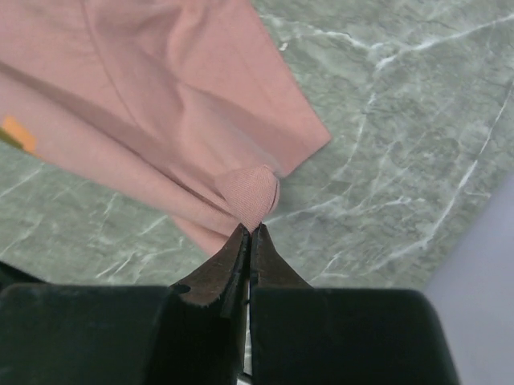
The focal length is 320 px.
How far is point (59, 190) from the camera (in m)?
0.257
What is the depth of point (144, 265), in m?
0.283
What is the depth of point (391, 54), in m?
0.276
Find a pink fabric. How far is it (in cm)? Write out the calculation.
Position in the image: (170, 102)
Endpoints: (23, 127), (323, 127)
Apparent size = 323 - 23 = 300 px
Actual size ≈ 23.7 cm
Depth = focal length · actual size / apparent size = 320 · 23.7 / 300 = 25.3 cm
